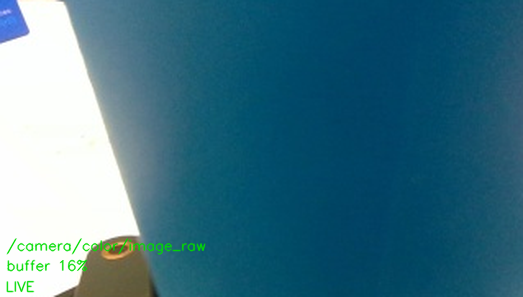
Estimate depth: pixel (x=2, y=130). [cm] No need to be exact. 24 cm
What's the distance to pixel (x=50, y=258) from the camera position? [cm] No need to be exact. 15 cm
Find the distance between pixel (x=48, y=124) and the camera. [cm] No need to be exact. 24 cm
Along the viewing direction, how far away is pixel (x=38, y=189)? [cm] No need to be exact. 19 cm
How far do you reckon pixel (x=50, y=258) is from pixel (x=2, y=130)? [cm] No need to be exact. 14 cm
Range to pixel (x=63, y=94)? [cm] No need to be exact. 28 cm
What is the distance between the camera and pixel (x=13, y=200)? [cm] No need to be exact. 18 cm
